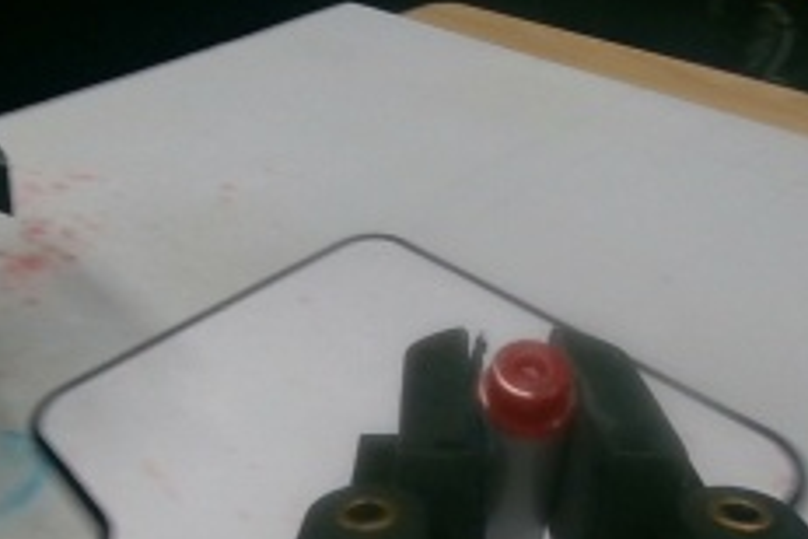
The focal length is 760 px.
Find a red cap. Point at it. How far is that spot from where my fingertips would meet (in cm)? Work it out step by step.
Where the fingertips would meet: pixel (506, 418), depth ~ 11.2 cm
Red cap: pixel (526, 397), depth ~ 8.7 cm
Forward = object depth - fingertip depth = 8.7 - 11.2 = -2.5 cm
Right of the fingertips ~ 0.0 cm
Down from the fingertips ~ -0.4 cm
Straight-line distance = sqrt(forward**2 + right**2 + down**2) = sqrt((-2.5)**2 + 0.0**2 + (-0.4)**2) = 2.5 cm
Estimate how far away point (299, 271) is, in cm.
31.2
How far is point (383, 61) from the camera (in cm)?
49.5
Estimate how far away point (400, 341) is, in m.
0.274
